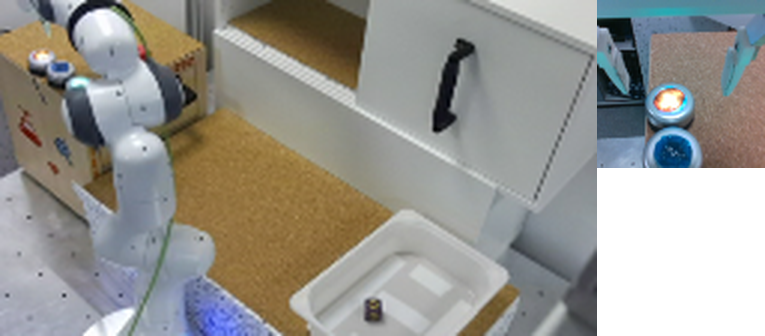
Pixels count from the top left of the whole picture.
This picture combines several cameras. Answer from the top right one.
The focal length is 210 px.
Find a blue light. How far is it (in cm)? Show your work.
Position in the image: (673, 152)
Edge pixels: (645, 148), (700, 148)
Span in the image = 700 - 645 = 55 px
Physical span ≈ 6.0 cm
Depth = focal length × physical span / span in the image = 210 × 6.0 / 55 = 22.9 cm
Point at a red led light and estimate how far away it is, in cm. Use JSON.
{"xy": [669, 100], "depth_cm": 27.9}
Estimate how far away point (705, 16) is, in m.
0.941
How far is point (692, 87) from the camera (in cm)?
35.0
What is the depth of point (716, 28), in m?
1.070
